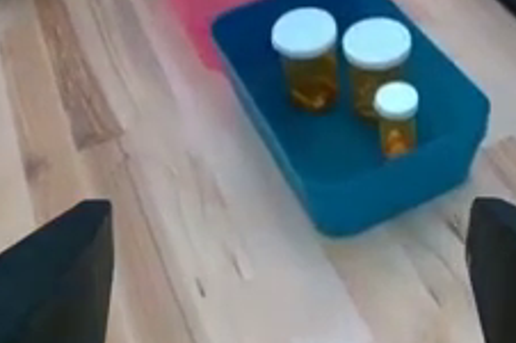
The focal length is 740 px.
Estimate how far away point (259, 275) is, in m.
0.47
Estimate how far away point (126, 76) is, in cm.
63.9
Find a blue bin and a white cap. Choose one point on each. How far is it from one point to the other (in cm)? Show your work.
Blue bin: at (359, 188), depth ≈ 44.9 cm
White cap: at (302, 33), depth ≈ 53.2 cm
Offset across the image ≈ 10.4 cm
Depth offset = 53.2 - 44.9 = 8.3 cm
Straight-line distance = sqrt(offset across the image^2 + depth offset^2) = sqrt(10.4^2 + 8.3^2) = 13.3 cm
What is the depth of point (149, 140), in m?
0.58
